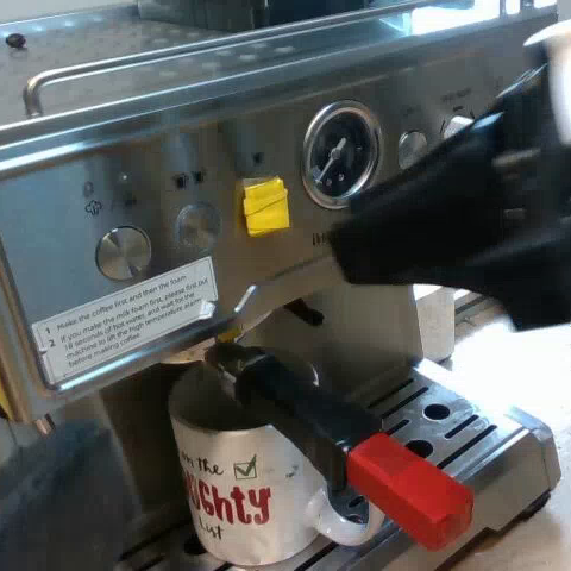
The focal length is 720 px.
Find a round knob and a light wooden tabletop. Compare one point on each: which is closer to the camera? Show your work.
Round knob: at (124, 252), depth ≈ 25.0 cm
Light wooden tabletop: at (570, 369), depth ≈ 63.9 cm
Comparison: 25.0 < 63.9
Closer: round knob
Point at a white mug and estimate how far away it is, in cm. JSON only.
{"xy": [231, 500], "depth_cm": 37.1}
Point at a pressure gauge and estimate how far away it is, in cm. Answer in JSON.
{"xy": [340, 152], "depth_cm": 30.5}
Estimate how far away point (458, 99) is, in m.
0.341
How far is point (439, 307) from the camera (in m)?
0.638
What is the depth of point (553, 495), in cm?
50.6
